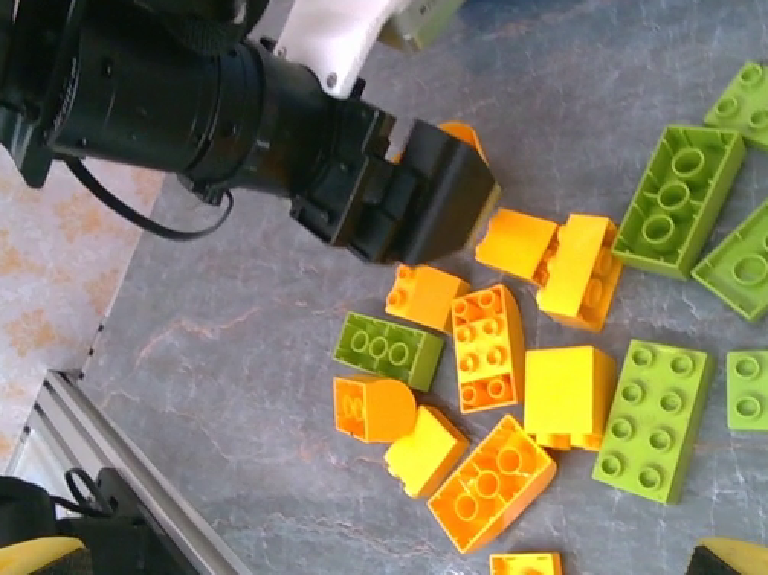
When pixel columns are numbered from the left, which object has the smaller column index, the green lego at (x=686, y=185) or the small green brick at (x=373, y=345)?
The small green brick.
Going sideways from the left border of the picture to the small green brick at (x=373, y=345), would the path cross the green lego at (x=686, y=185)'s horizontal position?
No.
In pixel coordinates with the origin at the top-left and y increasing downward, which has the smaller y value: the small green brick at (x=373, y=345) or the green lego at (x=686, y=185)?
The green lego.
